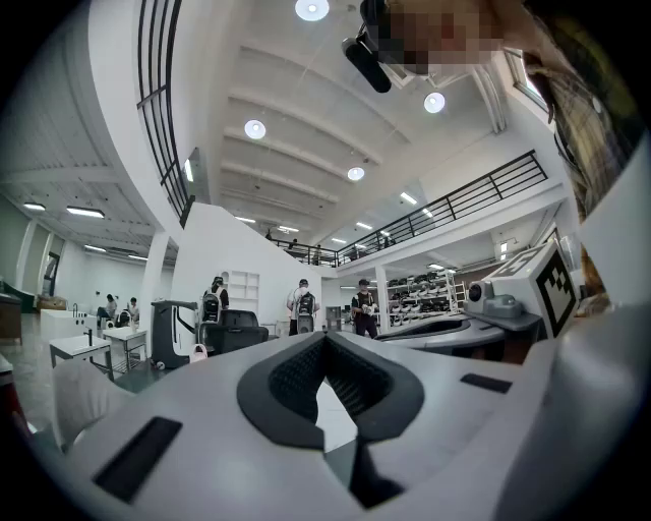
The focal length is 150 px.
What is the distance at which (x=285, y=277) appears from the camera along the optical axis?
13.078ft

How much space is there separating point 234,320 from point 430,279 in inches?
169.11

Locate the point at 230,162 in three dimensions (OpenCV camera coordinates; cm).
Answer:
(-342.2, -346.1, 448.1)

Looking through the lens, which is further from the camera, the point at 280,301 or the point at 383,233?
the point at 383,233

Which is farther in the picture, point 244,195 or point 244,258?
point 244,195

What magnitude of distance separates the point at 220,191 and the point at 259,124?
12.554ft

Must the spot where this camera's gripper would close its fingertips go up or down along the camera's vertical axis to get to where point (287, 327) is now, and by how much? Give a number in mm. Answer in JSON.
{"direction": "down", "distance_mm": 1661}

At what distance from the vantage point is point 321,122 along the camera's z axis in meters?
3.552

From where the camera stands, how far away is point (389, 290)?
4.729m

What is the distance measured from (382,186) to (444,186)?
2038 mm

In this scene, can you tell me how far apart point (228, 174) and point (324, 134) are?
3779mm

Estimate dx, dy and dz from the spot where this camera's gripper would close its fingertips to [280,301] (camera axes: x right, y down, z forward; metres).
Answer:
(-1.139, 1.040, 3.571)

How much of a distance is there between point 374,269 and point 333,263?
6.963ft

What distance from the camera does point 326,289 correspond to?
249.90 inches

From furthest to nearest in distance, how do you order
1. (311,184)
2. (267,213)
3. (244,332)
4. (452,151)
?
(267,213) > (311,184) > (452,151) > (244,332)

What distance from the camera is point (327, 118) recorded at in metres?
3.506

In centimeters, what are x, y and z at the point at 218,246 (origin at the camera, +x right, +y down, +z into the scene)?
(-251.5, -26.8, 317.3)

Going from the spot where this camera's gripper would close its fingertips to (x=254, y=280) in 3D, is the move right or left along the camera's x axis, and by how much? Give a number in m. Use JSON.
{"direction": "left", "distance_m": 1.682}

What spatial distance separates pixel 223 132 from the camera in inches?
136.04

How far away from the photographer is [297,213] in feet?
22.994

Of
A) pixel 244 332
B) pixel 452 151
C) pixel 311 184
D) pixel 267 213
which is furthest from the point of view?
pixel 267 213

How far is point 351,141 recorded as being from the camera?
4.064 meters

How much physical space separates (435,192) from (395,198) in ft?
5.272

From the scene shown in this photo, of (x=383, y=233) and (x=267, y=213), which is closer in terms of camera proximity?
(x=383, y=233)

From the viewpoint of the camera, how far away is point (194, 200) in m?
3.289

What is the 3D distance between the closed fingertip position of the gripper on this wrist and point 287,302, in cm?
387.8

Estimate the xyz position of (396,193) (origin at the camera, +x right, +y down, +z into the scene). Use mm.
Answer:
(2455, -2237, 4826)
